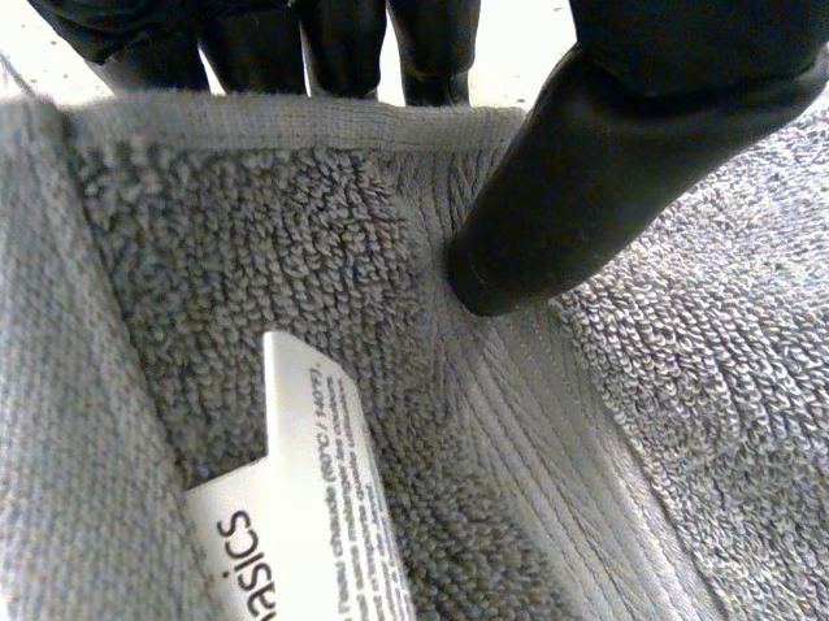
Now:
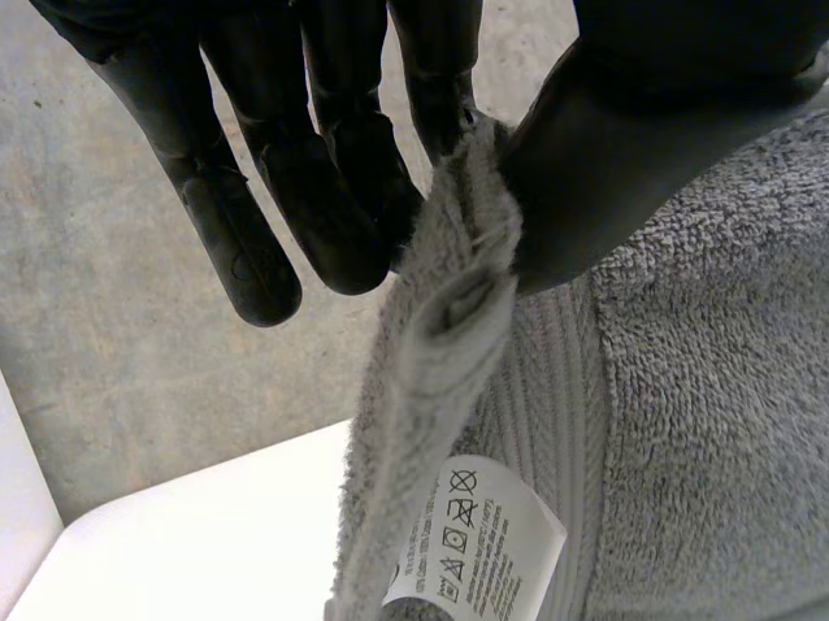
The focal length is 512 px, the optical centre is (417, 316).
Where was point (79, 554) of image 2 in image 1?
out of view
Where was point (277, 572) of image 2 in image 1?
out of view
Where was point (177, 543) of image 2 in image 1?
out of view
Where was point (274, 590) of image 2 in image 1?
out of view
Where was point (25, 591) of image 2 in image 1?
out of view
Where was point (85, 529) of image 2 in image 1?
out of view
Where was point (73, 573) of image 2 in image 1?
out of view
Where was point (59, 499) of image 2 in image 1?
out of view
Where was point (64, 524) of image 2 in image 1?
out of view
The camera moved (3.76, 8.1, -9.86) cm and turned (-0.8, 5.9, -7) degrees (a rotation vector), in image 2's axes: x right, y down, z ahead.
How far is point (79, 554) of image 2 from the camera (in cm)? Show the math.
In image 1: out of view, so can't triangulate
Depth by eye ~ 51.9 cm
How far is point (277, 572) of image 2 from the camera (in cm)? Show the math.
In image 1: out of view, so can't triangulate
Depth by eye ~ 42.4 cm
